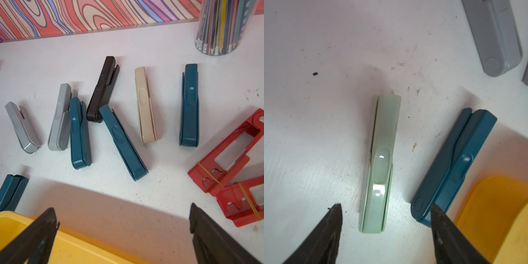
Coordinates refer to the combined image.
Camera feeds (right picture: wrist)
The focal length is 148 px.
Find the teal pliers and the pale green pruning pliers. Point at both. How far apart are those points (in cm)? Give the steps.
Teal pliers: at (453, 164), depth ~ 16.4 cm
Pale green pruning pliers: at (381, 164), depth ~ 15.3 cm
Difference in the image plane ~ 8.0 cm
Depth difference = 16.4 - 15.3 = 1.1 cm
Total distance = sqrt(difference in the image plane**2 + depth difference**2) = sqrt(8.0**2 + 1.1**2) = 8.1 cm
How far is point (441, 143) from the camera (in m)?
0.190
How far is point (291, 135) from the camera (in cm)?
15.7
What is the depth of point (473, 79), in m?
0.188
